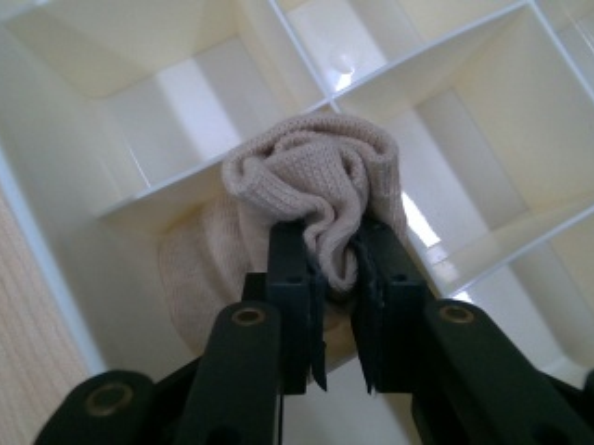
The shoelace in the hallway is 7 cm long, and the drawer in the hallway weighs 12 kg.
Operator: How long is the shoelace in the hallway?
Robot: 7 cm
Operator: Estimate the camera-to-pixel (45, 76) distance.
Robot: Approximately 4.5 in.
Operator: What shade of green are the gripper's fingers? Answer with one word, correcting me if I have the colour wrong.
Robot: Black
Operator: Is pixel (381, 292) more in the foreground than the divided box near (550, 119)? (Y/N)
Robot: Y.
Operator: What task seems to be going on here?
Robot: Putting away or picking up a sock-like item
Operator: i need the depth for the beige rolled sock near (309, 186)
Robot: Approximately 3.4 in.
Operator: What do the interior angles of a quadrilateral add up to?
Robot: 360 degrees
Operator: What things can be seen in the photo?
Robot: A black gripper, a beige knitted item, a white box with compartments and a light wood-look surface are in view.
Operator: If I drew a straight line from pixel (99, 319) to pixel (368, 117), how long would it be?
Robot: Approximately 4.0 in.
